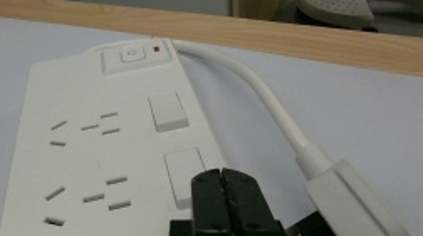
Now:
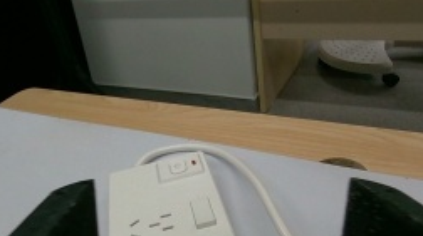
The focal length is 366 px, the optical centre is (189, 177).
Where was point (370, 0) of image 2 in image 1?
out of view
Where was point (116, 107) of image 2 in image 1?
[60, 10]
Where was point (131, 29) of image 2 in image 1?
out of view
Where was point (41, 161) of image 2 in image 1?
out of view
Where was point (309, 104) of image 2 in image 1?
hidden
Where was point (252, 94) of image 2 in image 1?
hidden
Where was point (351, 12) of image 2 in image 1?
out of view
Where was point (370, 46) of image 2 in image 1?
out of view
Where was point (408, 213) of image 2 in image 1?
on the gripper
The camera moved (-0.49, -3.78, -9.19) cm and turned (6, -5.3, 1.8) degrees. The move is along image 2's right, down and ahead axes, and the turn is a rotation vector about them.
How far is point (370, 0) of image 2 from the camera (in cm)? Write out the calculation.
Same point in image 1: out of view, so can't triangulate
Estimated depth ~ 115.9 cm
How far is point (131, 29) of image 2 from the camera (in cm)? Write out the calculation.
Same point in image 1: out of view, so can't triangulate
Estimated depth ~ 157.9 cm
